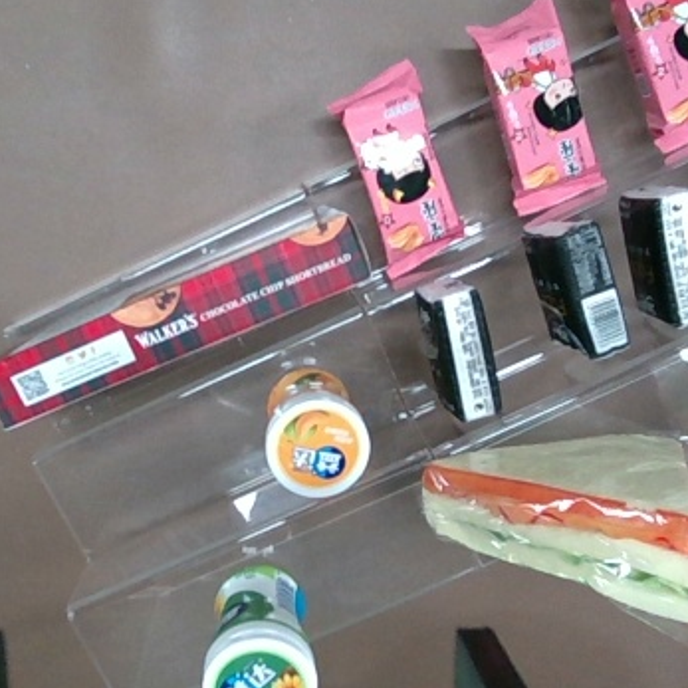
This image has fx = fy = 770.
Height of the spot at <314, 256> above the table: 11.2 cm
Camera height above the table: 55.1 cm
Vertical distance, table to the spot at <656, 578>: 24.0 cm
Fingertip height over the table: 41.0 cm
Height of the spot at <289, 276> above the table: 11.2 cm
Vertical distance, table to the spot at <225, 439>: 0.0 cm
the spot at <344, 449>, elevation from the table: 17.0 cm
